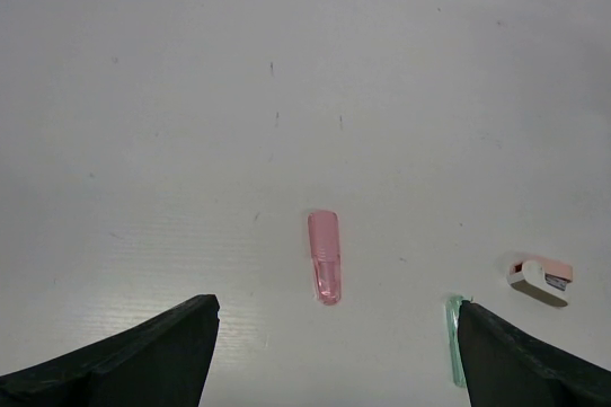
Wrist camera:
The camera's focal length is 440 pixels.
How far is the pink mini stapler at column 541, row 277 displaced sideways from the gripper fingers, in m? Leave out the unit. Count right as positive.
0.190

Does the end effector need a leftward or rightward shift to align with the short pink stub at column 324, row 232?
left

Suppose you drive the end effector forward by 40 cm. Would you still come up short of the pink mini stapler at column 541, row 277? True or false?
false

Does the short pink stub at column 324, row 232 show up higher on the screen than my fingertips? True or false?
true

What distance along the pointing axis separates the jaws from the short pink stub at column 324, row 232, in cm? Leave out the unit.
19.1

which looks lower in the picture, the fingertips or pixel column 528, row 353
pixel column 528, row 353

